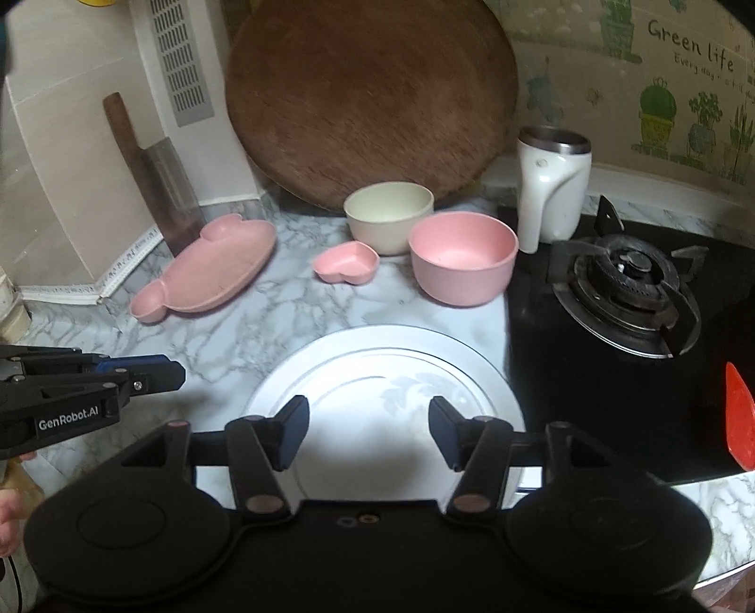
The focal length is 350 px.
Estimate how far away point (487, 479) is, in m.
0.065
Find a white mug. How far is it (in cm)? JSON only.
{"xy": [554, 156], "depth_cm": 31.2}
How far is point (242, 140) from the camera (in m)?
0.432
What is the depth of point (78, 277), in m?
0.379
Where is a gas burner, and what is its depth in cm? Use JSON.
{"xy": [617, 284], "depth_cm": 28.7}
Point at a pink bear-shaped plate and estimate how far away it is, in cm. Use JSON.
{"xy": [352, 262], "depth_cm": 43.3}
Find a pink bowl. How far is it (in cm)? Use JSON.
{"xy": [462, 252], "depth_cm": 40.1}
